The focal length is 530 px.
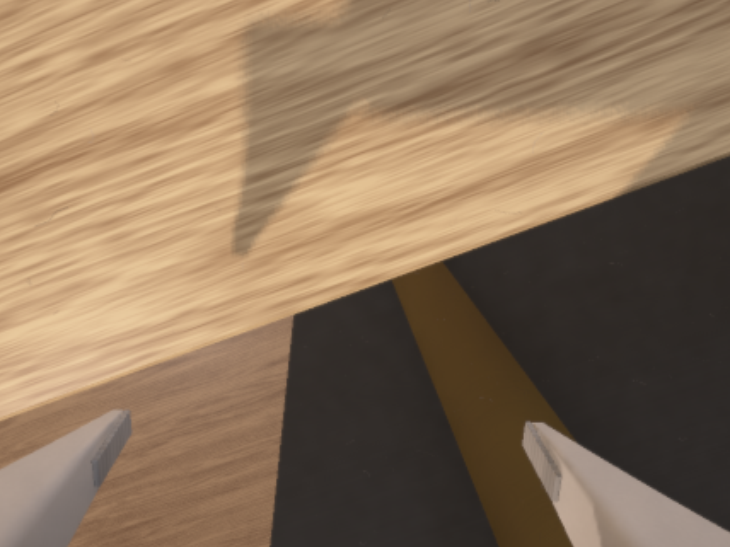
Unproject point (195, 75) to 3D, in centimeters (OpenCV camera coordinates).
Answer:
(-4.9, -5.6, 14.5)

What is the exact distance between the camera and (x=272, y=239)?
163mm

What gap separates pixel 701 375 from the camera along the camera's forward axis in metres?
0.55

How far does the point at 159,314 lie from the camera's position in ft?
0.55

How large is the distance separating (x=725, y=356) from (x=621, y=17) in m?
0.52

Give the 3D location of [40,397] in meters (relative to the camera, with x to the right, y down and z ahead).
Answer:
(-0.109, 0.041, 0.174)

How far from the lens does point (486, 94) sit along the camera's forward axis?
0.15m

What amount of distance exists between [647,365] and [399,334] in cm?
34.0

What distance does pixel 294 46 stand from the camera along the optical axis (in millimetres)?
145

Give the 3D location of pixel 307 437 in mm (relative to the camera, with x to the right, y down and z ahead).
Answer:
(-73, 200, 669)

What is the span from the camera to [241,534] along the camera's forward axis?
1.26 meters

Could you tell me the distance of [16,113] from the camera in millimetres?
144

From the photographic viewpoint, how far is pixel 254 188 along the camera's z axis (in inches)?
6.19

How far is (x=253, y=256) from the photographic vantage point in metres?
0.16
